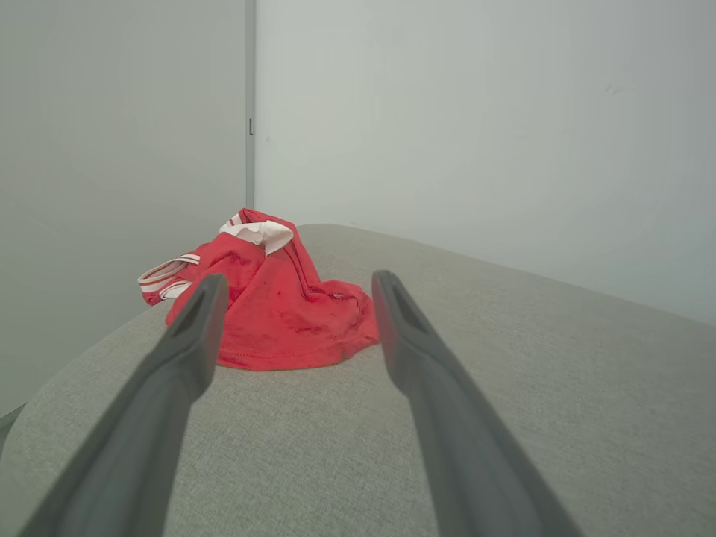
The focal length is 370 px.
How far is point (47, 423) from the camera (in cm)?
26.8
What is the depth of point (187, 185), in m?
0.74
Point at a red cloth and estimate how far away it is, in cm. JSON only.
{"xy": [300, 318], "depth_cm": 32.2}
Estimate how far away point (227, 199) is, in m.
0.85
